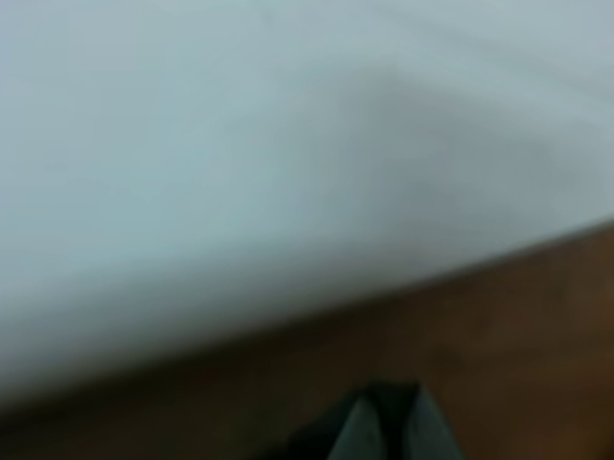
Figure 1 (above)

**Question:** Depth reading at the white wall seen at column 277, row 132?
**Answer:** 34.5 centimetres

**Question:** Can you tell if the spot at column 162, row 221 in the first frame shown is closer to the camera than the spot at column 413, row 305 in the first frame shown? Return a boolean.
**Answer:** True

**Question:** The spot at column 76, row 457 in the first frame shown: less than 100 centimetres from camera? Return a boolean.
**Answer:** True

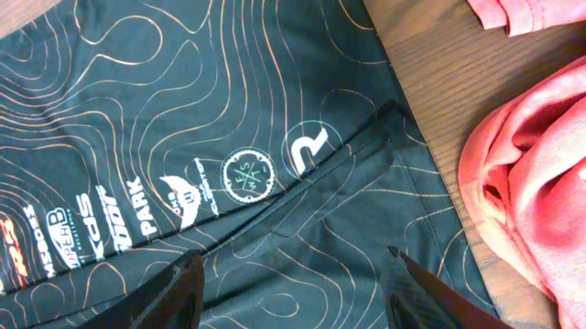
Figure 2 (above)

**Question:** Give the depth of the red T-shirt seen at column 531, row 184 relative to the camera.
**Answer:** 16.3 centimetres

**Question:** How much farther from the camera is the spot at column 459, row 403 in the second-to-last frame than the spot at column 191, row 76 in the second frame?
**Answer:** 19.2 centimetres

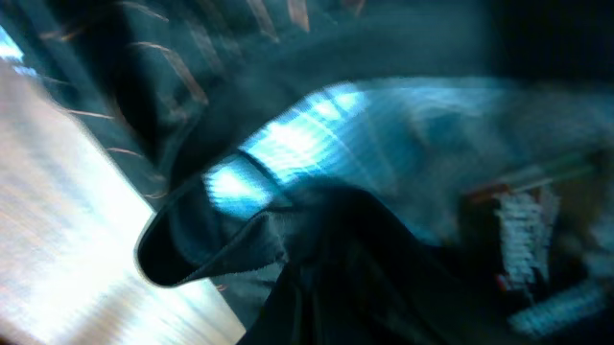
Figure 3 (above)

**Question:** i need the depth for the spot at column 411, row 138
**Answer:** 11.5 centimetres

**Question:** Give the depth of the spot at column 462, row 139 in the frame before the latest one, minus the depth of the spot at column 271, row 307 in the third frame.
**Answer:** 13.0 centimetres

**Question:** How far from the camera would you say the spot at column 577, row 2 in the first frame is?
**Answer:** 31.0 centimetres

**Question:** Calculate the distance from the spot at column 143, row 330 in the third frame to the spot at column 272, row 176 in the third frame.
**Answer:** 12.2 centimetres

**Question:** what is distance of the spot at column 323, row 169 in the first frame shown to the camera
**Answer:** 37.5 centimetres

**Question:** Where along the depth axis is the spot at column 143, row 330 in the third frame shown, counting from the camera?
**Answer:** 17.0 centimetres

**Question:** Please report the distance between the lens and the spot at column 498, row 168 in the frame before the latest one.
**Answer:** 17.7 centimetres

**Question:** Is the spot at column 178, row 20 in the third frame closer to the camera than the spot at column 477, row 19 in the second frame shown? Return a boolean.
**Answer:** True

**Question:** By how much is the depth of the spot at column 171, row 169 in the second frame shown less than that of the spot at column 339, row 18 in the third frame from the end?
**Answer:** 5.5 centimetres

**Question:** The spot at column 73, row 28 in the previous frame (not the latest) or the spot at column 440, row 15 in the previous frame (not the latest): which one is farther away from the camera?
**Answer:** The spot at column 73, row 28 in the previous frame (not the latest)

